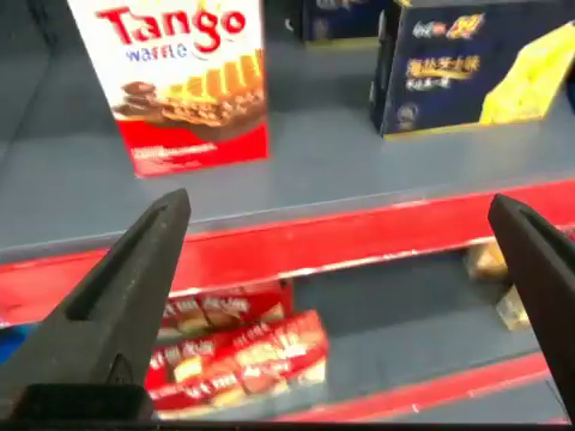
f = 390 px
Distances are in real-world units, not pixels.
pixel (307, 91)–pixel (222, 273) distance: 201 mm.
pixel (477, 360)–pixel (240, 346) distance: 376 mm.
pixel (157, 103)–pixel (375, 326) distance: 511 mm.
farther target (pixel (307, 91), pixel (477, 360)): Pixel (477, 360).
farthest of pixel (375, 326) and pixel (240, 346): Pixel (375, 326).
